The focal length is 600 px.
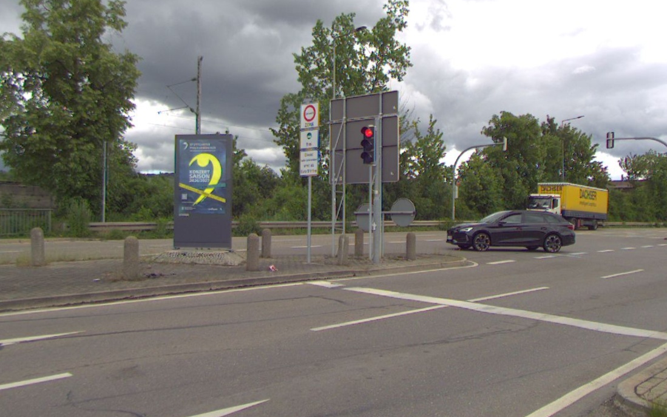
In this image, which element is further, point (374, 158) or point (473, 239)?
point (473, 239)

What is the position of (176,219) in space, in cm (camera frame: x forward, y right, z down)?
(1421, -376, 25)

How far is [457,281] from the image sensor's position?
11591 mm

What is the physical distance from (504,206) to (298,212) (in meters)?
27.8

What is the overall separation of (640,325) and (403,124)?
3538cm

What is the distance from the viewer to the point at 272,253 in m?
15.5

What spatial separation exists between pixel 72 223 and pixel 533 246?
1683 cm

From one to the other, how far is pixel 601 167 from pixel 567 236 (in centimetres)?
5660

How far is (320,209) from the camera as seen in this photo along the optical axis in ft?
116

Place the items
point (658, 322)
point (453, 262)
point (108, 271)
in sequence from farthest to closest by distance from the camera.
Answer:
point (453, 262) → point (108, 271) → point (658, 322)

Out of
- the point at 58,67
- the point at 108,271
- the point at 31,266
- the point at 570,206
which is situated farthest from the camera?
the point at 570,206

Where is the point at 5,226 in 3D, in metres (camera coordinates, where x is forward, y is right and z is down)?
(20.59, -11.50, 0.60)

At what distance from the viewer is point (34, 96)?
23.6 metres

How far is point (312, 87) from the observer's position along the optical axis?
121ft

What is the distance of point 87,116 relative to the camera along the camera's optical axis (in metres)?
24.4

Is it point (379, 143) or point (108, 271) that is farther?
point (379, 143)

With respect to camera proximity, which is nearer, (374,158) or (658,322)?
(658,322)

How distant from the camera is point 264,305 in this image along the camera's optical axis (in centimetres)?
854

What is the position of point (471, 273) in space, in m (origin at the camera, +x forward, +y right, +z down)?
(13.16, 3.01, 1.36)

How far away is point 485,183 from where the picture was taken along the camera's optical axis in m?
51.6

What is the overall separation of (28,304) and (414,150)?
39.7m

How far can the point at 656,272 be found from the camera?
14.7 metres

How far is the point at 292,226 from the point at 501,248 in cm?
1319
